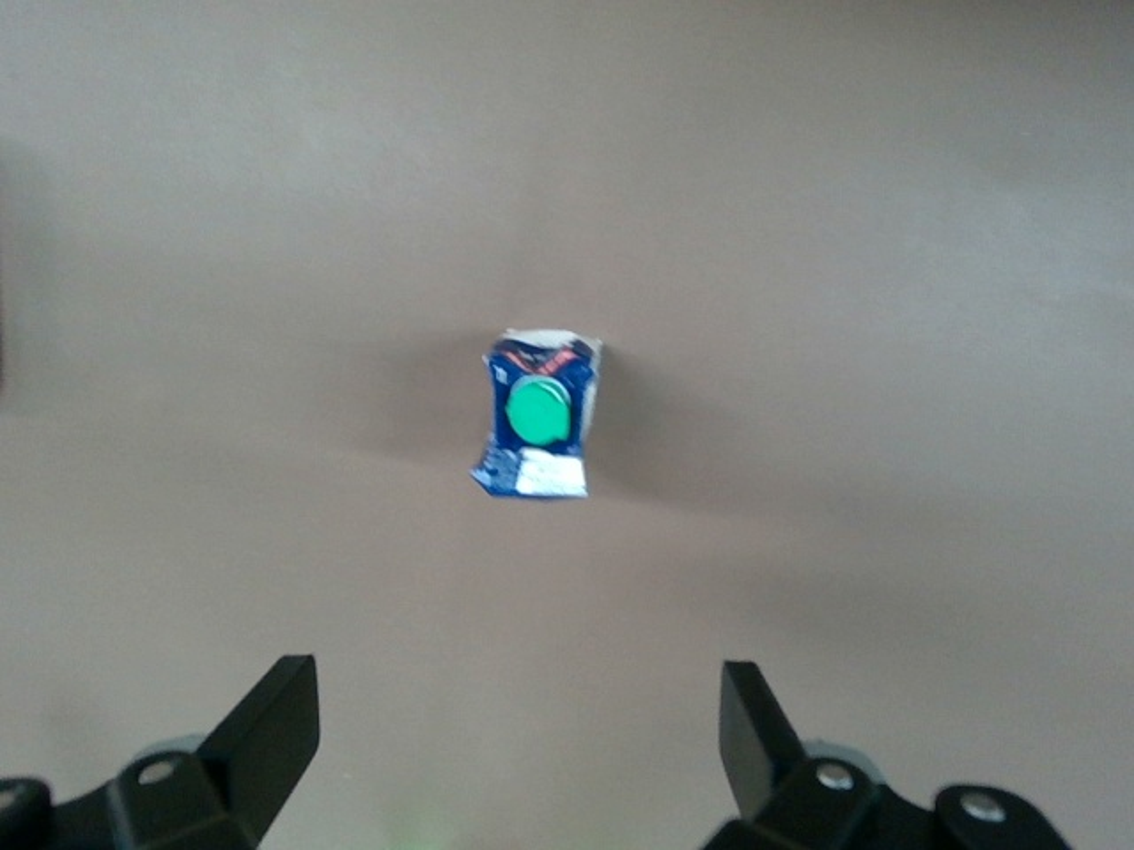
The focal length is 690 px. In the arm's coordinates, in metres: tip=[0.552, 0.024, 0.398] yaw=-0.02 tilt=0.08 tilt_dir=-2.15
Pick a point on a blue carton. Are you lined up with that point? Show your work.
Blue carton: at (541, 370)
Spot straight below the gripper: (563, 468)
Error right in the picture ≈ -0.012 m
Error up in the picture ≈ 0.052 m
Picture right, in the arm's axes = (cos(yaw), sin(yaw)) = (cos(-0.02), sin(-0.02)) = (1.000, -0.020)
Picture up, in the arm's axes = (-sin(yaw), cos(yaw)) = (0.020, 1.000)
Move = error right × picture right + error up × picture up = -0.012 × (1.000, -0.020) + 0.052 × (0.020, 1.000) = (-0.011, 0.052) m
Target = tip + move = (0.552, 0.024) + (-0.011, 0.052) = (0.541, 0.076) m
Length of the move = √((-0.011)² + 0.052²) = 0.053 m
Lined up (within 0.02 m)? 0.053 ≥ 0.02, so no
